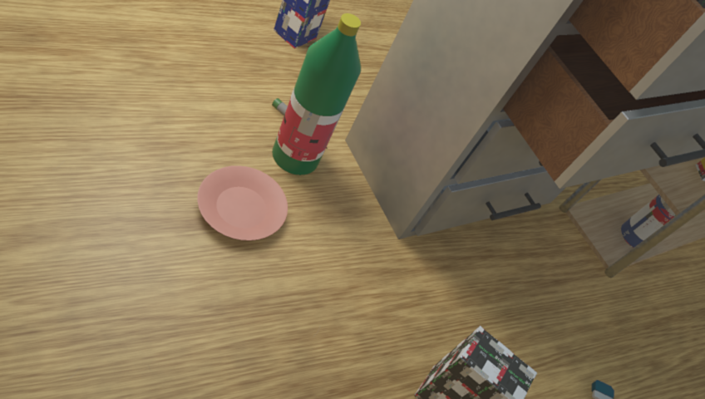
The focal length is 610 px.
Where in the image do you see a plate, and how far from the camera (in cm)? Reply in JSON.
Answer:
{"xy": [242, 203], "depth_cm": 100.4}

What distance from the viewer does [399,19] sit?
4.838 feet

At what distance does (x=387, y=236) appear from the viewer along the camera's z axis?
1070mm

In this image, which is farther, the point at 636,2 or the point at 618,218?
the point at 618,218

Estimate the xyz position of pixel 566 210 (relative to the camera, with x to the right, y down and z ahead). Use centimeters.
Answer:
(44.2, 2.3, 125.7)

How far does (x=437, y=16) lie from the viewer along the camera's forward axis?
0.885 metres

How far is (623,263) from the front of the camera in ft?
3.795

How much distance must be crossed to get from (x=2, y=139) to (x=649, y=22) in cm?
90.3

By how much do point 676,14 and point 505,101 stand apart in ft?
0.793

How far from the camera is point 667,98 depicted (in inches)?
38.59

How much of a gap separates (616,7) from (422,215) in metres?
0.476

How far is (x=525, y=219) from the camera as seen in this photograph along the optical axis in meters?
1.211

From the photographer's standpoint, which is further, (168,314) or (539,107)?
(168,314)

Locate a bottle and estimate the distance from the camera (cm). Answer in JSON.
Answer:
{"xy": [318, 98], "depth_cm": 93.8}

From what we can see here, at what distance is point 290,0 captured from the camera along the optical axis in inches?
48.02

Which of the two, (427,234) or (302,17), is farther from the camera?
(302,17)

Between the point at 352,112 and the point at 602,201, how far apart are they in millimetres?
574

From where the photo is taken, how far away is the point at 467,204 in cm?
104.5

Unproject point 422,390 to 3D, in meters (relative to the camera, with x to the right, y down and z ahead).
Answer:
(0.102, 0.278, 0.887)
